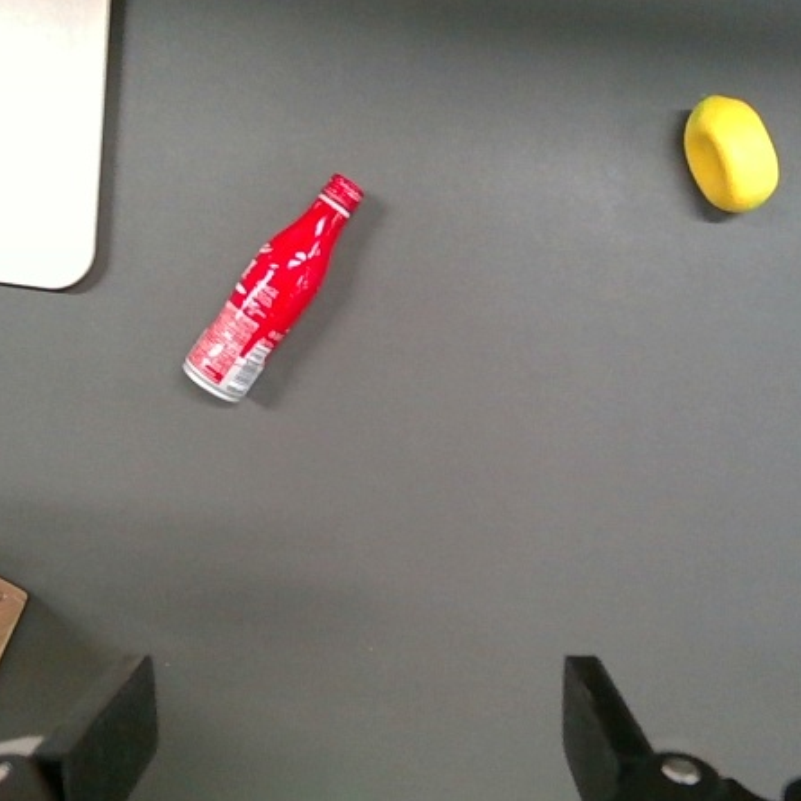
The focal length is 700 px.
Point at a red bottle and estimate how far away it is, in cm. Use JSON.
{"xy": [281, 281], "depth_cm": 50.3}
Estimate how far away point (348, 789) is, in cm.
61.3
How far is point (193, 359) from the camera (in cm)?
51.9
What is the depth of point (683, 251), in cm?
54.1
